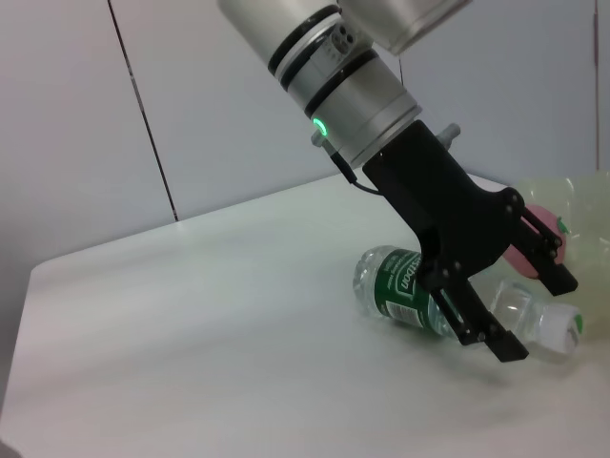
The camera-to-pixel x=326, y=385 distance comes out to 439 mm.
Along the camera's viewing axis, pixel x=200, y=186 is 876 mm out.
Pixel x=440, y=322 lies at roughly 438 mm from the camera.
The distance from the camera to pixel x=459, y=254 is 356 mm.
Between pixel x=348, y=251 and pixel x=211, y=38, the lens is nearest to pixel x=348, y=251.
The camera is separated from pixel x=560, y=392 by 385 mm.
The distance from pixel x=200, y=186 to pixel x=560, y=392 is 618 mm.
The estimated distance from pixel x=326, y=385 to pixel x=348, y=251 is 241 mm.
